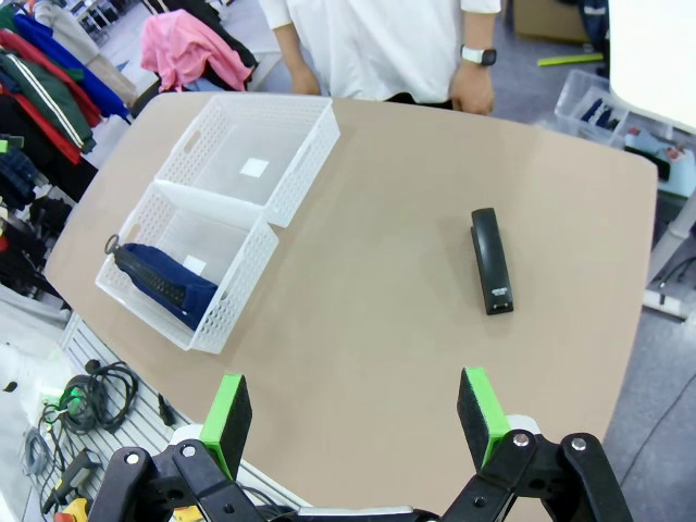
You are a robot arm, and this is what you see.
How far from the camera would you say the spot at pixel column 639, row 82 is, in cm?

49.2 cm

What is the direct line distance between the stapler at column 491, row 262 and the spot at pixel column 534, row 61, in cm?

191.4 cm

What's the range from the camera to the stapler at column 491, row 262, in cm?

42.1 cm

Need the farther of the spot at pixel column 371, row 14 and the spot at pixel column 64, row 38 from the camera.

The spot at pixel column 64, row 38

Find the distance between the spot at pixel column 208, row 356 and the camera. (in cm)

54.5 cm

